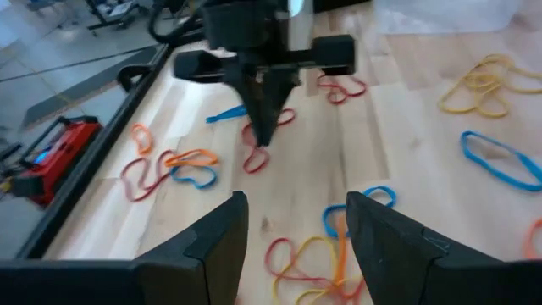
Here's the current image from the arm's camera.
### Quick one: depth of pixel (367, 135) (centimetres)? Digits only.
31.8

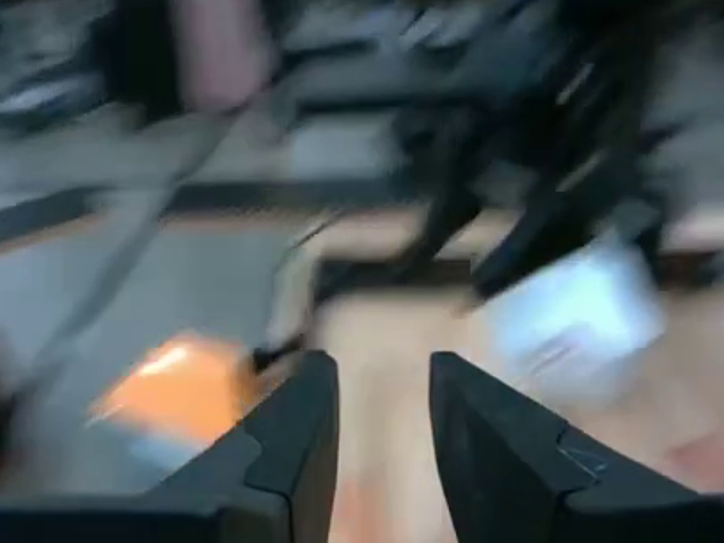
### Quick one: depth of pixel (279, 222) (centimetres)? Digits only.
263.4

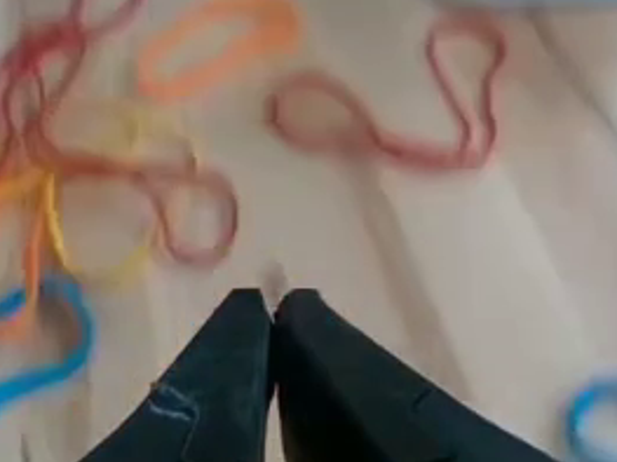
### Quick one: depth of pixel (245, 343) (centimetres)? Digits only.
8.6

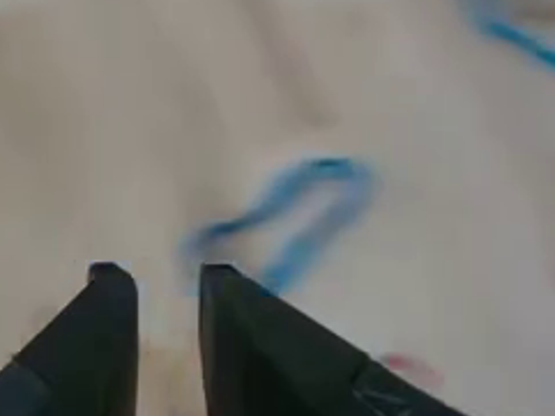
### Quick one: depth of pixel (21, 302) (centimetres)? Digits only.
26.9

